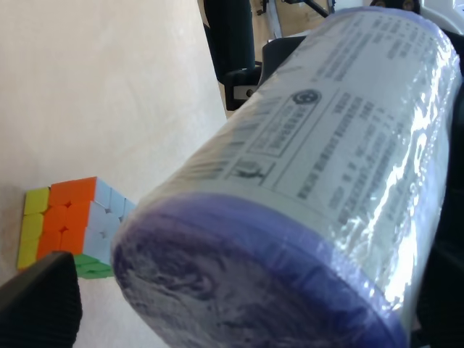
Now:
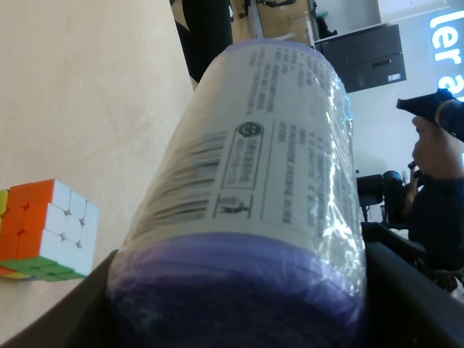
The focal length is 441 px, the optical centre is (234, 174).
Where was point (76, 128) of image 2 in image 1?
[110, 126]
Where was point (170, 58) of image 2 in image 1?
[197, 55]
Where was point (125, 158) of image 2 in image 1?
[156, 156]
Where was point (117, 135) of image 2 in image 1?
[147, 133]
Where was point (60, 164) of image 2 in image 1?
[95, 161]
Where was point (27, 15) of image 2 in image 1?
[63, 13]
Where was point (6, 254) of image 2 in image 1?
[49, 251]
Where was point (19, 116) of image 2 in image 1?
[57, 113]
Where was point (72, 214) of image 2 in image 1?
[112, 212]
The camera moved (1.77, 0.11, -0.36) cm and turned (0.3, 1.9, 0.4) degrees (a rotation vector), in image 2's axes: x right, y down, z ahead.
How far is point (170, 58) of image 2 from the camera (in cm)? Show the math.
Match in image 1: (197, 55)
Lens distortion: small
Without the rotation = (197, 55) rotated by (-0.3, -1.9, -0.4) degrees = (181, 57)
Shift in x = 181 − 170 = 11 px
Pixels from centre = 181 − 234 = -53 px
Depth = (focal length × move right − pixels from centre × move ahead) ÷ shift = (441 × 1.77 − (-53) × (-0.36)) ÷ 11 = (780.57 − 19.08) ÷ 11 = 761.49 ÷ 11 = 69.2 cm
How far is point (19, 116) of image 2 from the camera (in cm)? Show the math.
Match in image 1: (57, 113)
Lens distortion: small
Without the rotation = (57, 113) rotated by (-0.3, -1.9, -0.4) degrees = (39, 116)
Shift in x = 39 − 19 = 20 px
Pixels from centre = 39 − 234 = -195 px
Depth = (focal length × move right − pixels from centre × move ahead) ÷ shift = (441 × 1.77 − (-195) × (-0.36)) ÷ 20 = (780.57 − 70.2) ÷ 20 = 710.37 ÷ 20 = 35.5 cm
